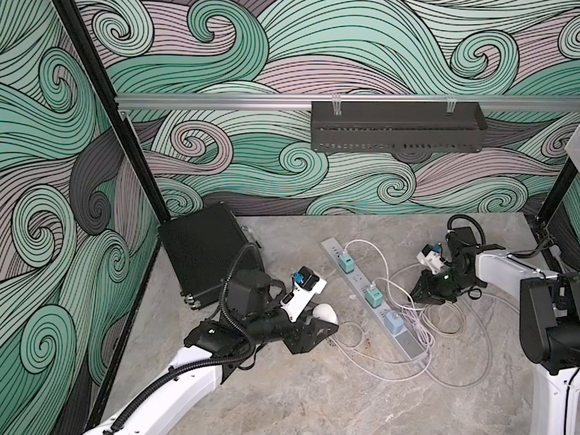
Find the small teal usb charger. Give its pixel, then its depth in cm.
(347, 265), 103.5 cm
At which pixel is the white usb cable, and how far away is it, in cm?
(429, 352), 91.9 cm
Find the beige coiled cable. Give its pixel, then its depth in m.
(424, 384), 0.899 m
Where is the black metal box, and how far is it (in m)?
(200, 237), 1.108 m
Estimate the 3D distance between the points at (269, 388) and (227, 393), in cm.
9.2
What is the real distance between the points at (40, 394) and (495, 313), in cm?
100.7
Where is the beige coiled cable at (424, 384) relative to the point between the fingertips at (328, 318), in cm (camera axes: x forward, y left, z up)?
11.4, -21.4, -16.9
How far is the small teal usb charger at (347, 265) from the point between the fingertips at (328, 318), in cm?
27.1
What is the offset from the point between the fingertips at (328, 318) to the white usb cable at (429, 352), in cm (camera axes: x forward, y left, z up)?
13.4, -23.0, -10.1
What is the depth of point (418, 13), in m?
0.835
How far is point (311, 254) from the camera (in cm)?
114.2
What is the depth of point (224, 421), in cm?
84.7
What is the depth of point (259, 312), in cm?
64.7
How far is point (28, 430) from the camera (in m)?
0.726
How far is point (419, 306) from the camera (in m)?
0.997
